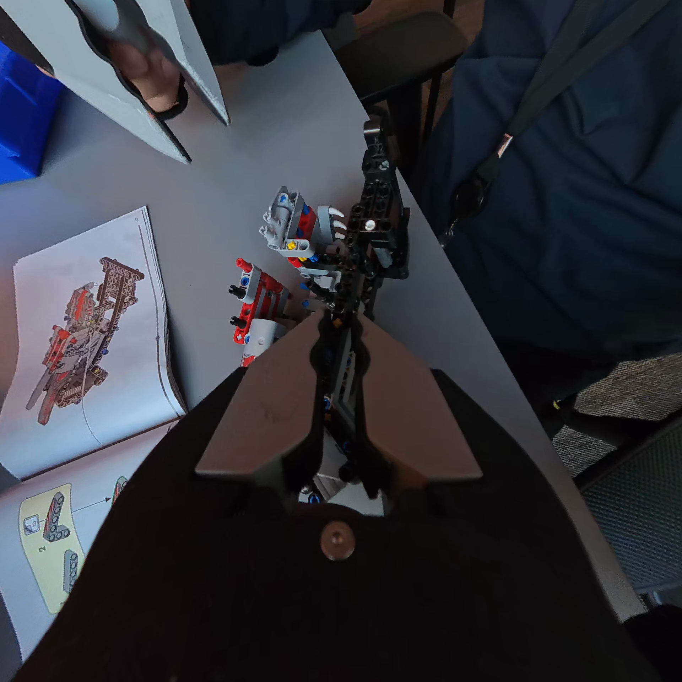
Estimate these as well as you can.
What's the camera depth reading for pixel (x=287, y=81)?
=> 0.27 m
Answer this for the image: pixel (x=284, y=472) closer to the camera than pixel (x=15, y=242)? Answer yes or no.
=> Yes
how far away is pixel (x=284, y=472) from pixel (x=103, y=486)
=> 0.18 m
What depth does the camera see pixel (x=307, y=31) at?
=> 0.28 m
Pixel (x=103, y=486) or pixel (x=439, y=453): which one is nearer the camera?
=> Pixel (x=439, y=453)
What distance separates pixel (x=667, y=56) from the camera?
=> 0.15 m
